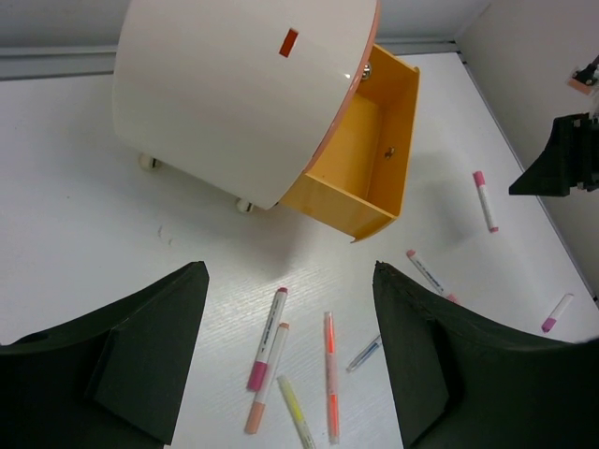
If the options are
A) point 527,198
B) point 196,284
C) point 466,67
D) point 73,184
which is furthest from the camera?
point 466,67

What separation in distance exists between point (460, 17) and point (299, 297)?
2.520ft

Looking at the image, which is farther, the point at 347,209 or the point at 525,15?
the point at 525,15

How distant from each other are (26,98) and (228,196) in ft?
0.818

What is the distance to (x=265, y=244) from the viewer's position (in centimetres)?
47.5

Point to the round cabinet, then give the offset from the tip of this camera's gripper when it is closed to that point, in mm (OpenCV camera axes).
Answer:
(225,103), offset (-53, -112, 132)

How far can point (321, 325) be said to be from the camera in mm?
471

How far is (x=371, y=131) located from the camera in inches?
18.99

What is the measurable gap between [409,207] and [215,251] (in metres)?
0.333

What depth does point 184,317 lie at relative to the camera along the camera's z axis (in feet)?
0.409

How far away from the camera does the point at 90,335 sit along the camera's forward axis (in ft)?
0.247

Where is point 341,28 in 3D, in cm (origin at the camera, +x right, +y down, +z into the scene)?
(3.0, -15.4, 28.5)

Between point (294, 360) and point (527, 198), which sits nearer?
point (294, 360)

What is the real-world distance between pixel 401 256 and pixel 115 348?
1.720 feet

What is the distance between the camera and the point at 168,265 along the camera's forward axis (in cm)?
41.5

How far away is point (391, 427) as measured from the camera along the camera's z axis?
46.5 cm

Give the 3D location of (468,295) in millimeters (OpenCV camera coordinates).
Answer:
(272, 115, 601)

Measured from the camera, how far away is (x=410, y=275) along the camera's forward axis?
1.841ft
